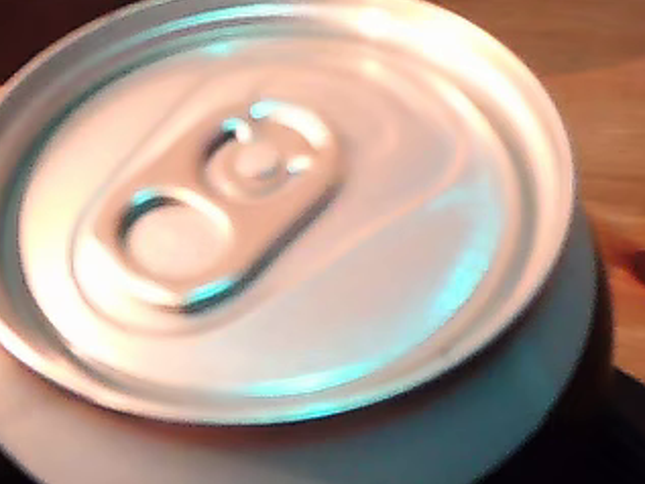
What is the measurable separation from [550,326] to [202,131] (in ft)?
0.115

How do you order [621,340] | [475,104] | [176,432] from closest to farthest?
[176,432] < [475,104] < [621,340]

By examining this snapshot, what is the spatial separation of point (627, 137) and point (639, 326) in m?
0.060

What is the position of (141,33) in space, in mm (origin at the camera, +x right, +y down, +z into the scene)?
(-18, -21, 92)

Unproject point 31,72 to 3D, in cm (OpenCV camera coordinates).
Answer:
(-2.8, -1.6, 8.5)

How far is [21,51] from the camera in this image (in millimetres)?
260

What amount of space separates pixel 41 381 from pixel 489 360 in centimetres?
3.3

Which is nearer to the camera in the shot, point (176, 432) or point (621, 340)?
point (176, 432)

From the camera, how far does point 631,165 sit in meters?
0.233

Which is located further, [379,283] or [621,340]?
[621,340]

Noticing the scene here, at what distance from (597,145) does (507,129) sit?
165mm

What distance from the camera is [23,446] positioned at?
0.071 m

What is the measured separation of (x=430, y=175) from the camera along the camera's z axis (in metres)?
0.080

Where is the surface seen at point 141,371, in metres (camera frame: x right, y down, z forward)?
(-0.013, 0.009, 0.068)

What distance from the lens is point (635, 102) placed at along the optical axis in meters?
0.249

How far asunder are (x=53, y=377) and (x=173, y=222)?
1.8cm

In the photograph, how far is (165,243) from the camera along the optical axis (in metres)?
0.077

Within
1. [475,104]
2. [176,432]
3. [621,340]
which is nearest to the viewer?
[176,432]

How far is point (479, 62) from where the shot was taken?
8.7 cm

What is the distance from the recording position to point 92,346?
7.0 centimetres

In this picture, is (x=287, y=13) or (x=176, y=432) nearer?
(x=176, y=432)

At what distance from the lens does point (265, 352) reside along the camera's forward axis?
0.227ft
